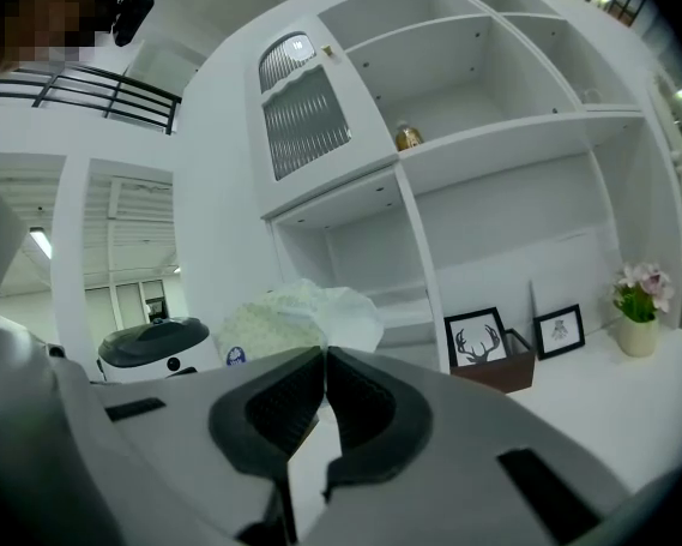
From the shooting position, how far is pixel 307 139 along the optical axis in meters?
0.30

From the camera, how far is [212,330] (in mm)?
988

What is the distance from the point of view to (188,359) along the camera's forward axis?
56.0 cm

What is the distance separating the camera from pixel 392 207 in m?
0.46

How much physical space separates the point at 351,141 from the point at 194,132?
1639 mm

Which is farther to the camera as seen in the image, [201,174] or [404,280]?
[201,174]

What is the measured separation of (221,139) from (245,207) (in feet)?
1.86

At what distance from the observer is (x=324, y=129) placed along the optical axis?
28.3cm

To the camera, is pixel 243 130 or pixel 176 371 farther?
pixel 243 130

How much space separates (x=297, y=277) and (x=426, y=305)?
10.47 inches

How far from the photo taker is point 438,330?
268mm

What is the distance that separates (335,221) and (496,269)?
462 millimetres

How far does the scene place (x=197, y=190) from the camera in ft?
3.07

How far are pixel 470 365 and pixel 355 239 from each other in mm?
436

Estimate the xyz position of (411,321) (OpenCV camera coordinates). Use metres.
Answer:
(0.116, 0.079, 0.285)

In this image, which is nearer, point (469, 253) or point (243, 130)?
point (469, 253)

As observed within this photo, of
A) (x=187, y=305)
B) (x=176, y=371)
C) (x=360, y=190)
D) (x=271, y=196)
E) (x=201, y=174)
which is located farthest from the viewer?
(x=187, y=305)

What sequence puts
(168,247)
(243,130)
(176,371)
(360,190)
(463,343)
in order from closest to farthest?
(360,190), (463,343), (176,371), (243,130), (168,247)

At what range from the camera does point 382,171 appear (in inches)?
10.58

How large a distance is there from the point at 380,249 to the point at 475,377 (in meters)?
0.39

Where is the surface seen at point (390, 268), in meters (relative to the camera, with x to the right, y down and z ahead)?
(0.141, -0.013, 0.512)

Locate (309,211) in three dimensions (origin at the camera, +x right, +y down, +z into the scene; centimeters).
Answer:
(-6.3, -12.6, 35.4)

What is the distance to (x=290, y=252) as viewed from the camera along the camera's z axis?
1.277ft
